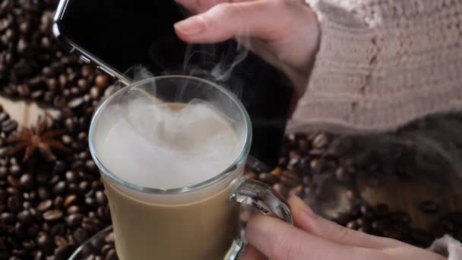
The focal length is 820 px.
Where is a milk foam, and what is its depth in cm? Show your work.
Pixel: (169, 144)
Opposite edges: (98, 149), (241, 141)
Span in the image = √((241 − 98)² + (149 − 141)²) = 143 px
Real span ≈ 6.2 cm
Distance = focal length × real span / span in the image = 820 × 6.2 / 143 = 35.6 cm
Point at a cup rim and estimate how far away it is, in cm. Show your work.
Pixel: (182, 189)
Opposite edges: (88, 144), (251, 137)
Span in the image = √((251 − 88)² + (144 − 137)²) = 163 px
Real span ≈ 6.7 cm
Distance = focal length × real span / span in the image = 820 × 6.7 / 163 = 33.7 cm
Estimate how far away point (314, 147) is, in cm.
52.1
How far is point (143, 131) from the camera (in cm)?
35.8
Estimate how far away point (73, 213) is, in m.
0.469
